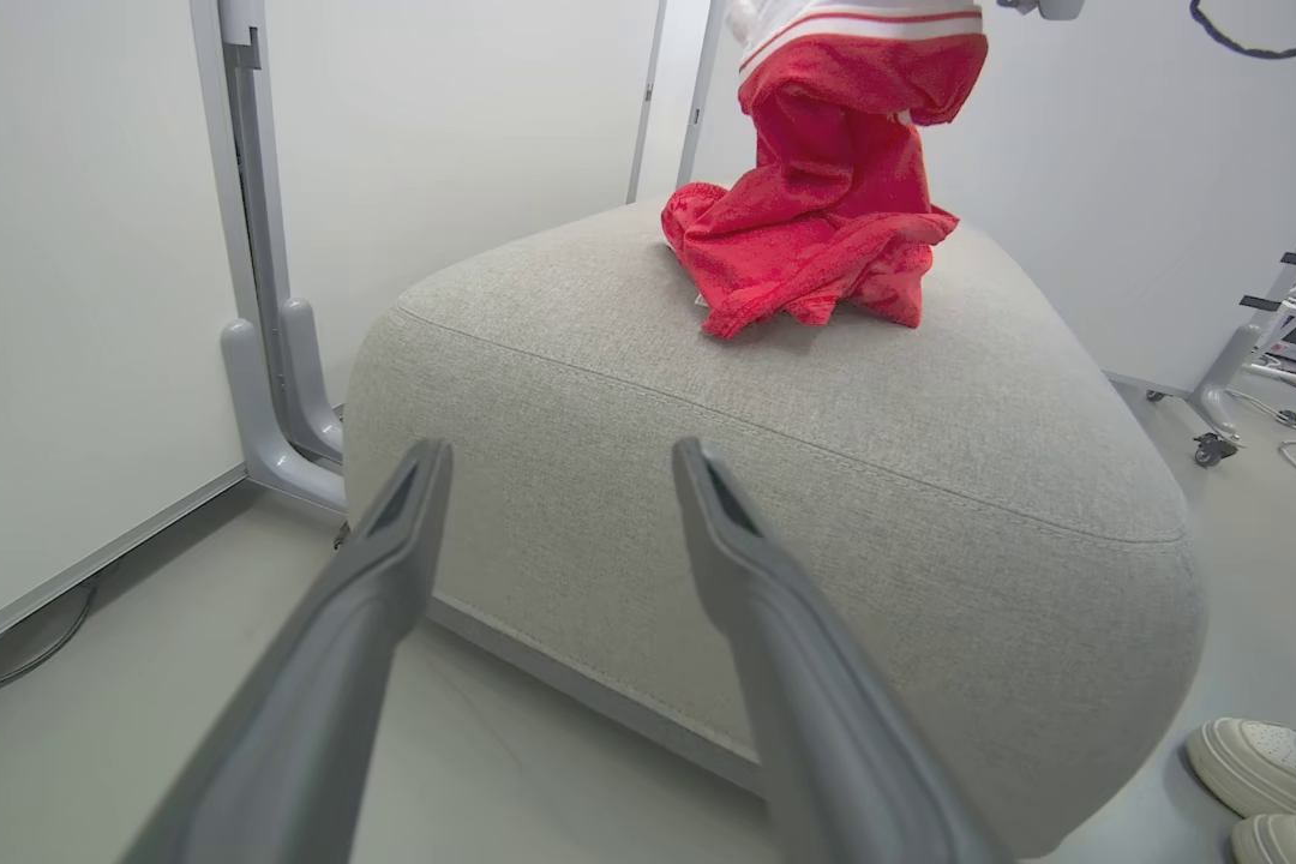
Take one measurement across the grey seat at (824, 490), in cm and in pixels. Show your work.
Real size ≈ 51.6 cm
Edges: (359, 351), (1205, 605)
Apparent size = √((1205 − 359)² + (605 − 351)²) = 883 px
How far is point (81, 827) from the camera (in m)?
0.397
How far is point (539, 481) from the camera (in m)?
0.370
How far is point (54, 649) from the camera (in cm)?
50.9
